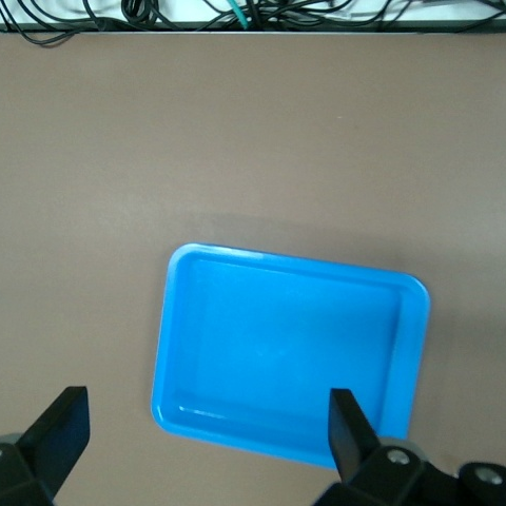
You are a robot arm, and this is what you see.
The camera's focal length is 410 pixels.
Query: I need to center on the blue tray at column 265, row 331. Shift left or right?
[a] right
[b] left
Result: a
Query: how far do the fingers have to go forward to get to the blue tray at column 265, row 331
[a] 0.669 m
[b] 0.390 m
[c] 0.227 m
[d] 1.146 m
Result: b
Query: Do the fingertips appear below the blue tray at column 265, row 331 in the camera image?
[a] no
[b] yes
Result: b
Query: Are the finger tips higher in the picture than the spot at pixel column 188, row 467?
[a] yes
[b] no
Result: a
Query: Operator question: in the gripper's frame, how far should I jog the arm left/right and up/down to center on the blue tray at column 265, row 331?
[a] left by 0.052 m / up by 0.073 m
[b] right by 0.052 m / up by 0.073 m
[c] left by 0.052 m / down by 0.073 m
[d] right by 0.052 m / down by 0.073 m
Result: d
